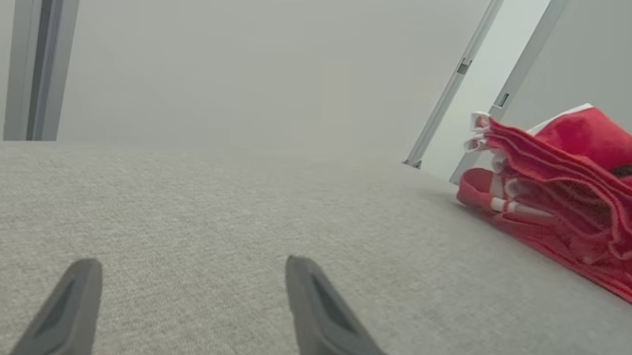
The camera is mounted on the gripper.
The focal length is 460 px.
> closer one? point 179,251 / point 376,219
point 179,251
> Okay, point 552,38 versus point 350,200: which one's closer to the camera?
point 350,200
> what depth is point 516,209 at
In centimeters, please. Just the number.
39.1
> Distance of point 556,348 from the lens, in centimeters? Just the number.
23.6
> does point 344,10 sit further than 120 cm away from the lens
No
